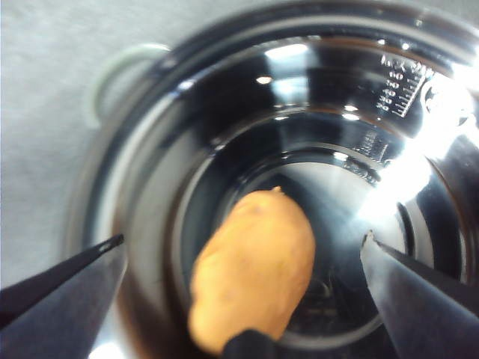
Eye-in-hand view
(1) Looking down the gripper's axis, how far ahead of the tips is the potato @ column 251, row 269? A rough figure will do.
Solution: 1 inch.
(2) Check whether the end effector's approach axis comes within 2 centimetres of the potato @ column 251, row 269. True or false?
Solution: False.
